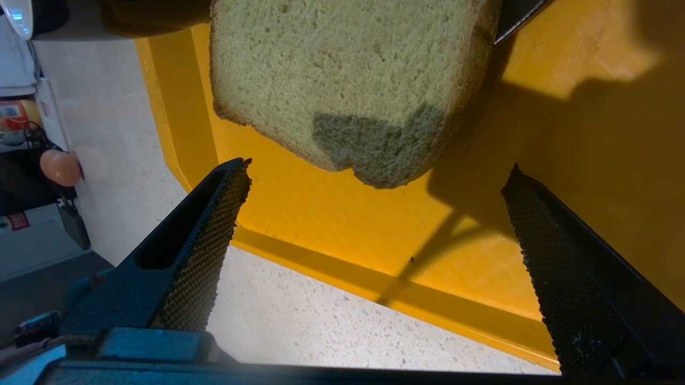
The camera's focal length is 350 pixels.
far object the spot at (551, 188) vs the spot at (415, 243) = The spot at (415, 243).
the spot at (64, 22) depth = 6.6 inches.
estimated depth of the spot at (264, 309) = 11.8 inches.
the spot at (472, 349) behind the spot at (212, 205) (depth) = 2.9 inches.
the spot at (501, 353) depth from viewpoint = 6.4 inches.
